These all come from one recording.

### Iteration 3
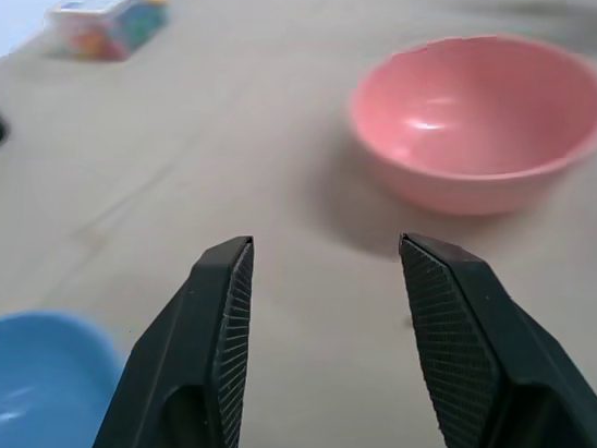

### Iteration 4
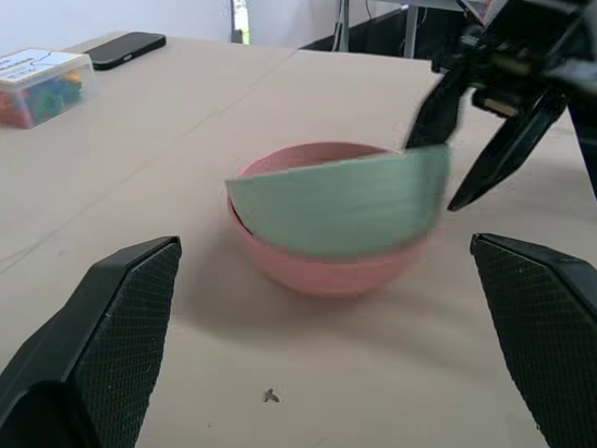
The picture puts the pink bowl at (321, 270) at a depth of 9.4 inches.
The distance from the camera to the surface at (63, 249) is 12.7 inches.
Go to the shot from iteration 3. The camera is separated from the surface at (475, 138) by 11.1 inches.
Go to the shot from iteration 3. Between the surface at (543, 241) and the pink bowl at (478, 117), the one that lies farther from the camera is the pink bowl at (478, 117).
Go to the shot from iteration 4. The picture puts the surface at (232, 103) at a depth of 21.5 inches.
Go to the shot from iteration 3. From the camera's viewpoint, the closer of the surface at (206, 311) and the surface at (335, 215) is the surface at (206, 311).
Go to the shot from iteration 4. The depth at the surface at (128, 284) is 2.9 inches.
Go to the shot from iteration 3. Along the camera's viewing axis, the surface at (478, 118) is 11.3 inches out.
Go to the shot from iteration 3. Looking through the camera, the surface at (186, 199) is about 12.3 inches away.
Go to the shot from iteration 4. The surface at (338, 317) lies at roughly 10.3 inches from the camera.
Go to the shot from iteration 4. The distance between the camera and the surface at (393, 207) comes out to 8.7 inches.
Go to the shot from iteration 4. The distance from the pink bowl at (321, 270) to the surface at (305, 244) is 0.7 inches.
